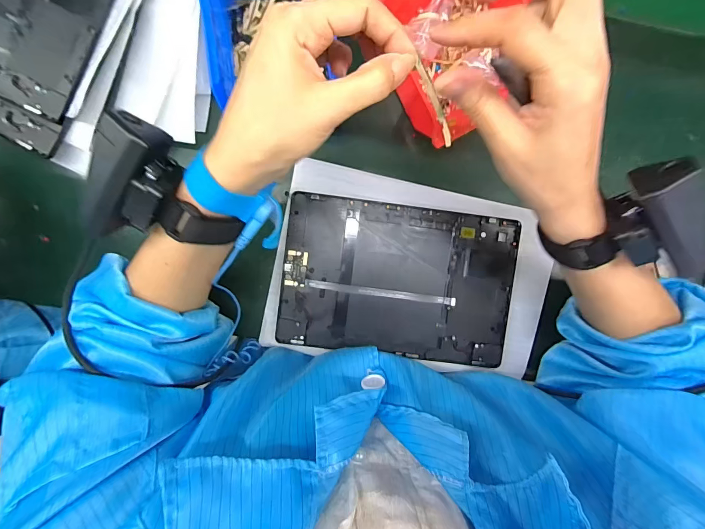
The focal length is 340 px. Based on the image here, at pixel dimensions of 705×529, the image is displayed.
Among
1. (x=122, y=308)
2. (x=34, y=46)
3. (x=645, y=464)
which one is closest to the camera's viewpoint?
(x=645, y=464)

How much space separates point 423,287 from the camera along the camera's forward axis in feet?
1.160

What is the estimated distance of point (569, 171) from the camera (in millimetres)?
187

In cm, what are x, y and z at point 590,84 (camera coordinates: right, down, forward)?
(11.3, -8.5, 16.2)

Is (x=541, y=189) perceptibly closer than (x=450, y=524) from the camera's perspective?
No

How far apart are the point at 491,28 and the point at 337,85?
78mm

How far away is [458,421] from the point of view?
254 mm

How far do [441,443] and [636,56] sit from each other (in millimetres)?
417

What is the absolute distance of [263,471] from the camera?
18.5 cm

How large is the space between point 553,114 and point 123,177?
22.8cm

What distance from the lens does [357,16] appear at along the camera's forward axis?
0.173m

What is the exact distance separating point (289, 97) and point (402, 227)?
0.666 feet

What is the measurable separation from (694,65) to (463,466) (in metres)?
0.458

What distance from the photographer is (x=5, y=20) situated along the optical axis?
29.0cm

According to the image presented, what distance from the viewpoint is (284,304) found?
350 mm

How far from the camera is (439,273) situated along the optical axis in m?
0.354

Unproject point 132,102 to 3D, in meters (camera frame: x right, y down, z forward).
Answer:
(-0.209, -0.154, 0.323)

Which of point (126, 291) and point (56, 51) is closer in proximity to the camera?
point (126, 291)

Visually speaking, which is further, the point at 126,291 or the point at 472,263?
the point at 472,263

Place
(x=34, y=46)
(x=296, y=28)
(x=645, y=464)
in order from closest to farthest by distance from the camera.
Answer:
1. (x=296, y=28)
2. (x=645, y=464)
3. (x=34, y=46)

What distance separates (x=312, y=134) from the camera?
0.596 feet

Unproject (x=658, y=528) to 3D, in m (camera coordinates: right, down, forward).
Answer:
(0.149, 0.128, 0.165)
